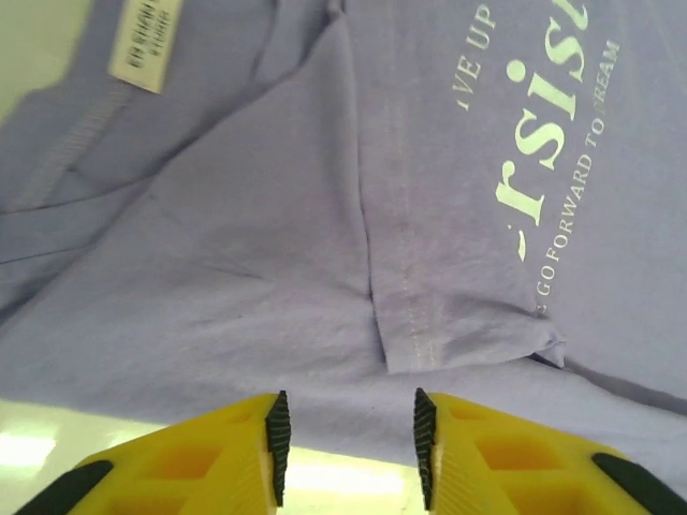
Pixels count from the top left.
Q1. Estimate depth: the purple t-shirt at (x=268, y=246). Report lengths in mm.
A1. The purple t-shirt at (x=268, y=246) sits about 170mm away.

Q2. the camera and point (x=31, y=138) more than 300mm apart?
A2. nope

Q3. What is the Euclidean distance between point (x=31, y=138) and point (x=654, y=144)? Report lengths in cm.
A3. Looks like 31.6cm.

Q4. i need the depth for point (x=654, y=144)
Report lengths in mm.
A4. The camera is 254mm from point (x=654, y=144).

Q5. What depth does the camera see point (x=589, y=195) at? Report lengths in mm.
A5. Looks like 235mm.

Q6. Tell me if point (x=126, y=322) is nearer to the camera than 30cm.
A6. yep

